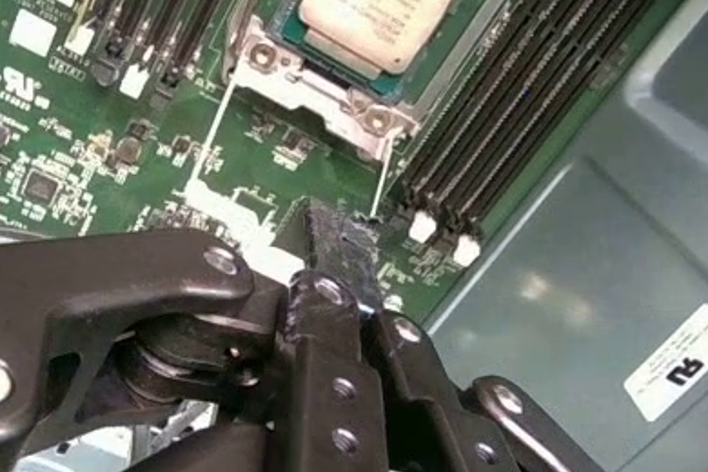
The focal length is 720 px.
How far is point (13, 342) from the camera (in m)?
0.076
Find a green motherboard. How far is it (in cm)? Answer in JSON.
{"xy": [46, 19], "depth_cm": 24.1}
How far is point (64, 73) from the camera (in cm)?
25.1
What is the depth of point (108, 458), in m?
0.234
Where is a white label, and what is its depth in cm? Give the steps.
Pixel: (703, 340)
Edge pixels: (661, 345), (697, 381)
Span in the image = √((697 − 661)² + (381 − 345)²) = 51 px
True span ≈ 1.3 cm
Distance = focal length × true span ÷ span in the image = 720 × 1.3 ÷ 51 = 18.4 cm
